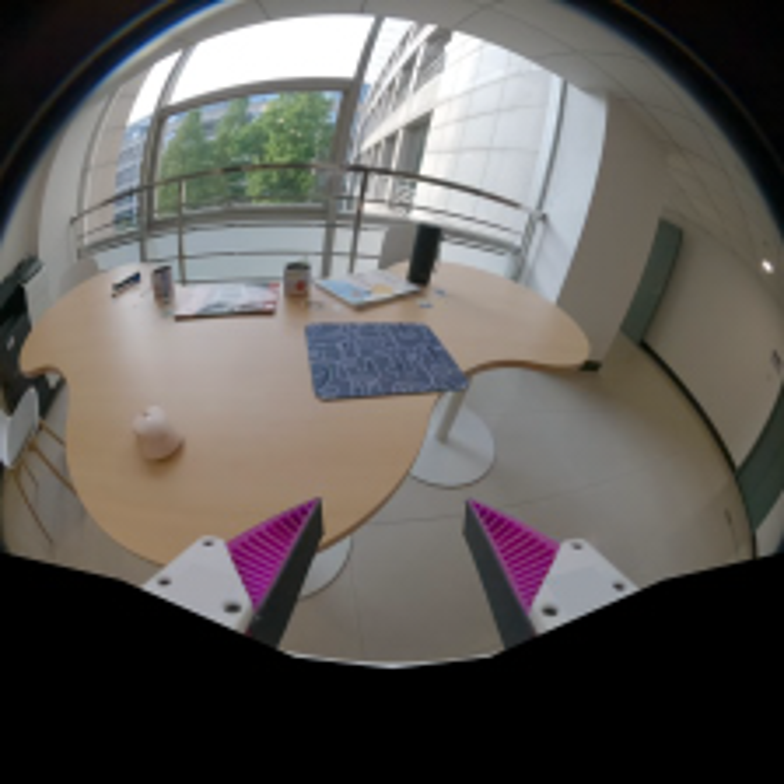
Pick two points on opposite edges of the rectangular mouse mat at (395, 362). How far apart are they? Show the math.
True size ≈ 30.0 cm
Edges: (309, 362), (453, 362)
Size in pixels = 453 - 309 = 144 px
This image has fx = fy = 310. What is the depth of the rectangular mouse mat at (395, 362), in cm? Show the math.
Depth = focal length × true size / size in pixels = 310 × 30.0 / 144 = 64.6 cm
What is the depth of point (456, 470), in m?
1.376
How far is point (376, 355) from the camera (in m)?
0.623
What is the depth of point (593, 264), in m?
1.748
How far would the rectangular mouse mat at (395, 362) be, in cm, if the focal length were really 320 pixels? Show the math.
Depth = focal length × true size / size in pixels = 320 × 30.0 / 144 = 66.7 cm
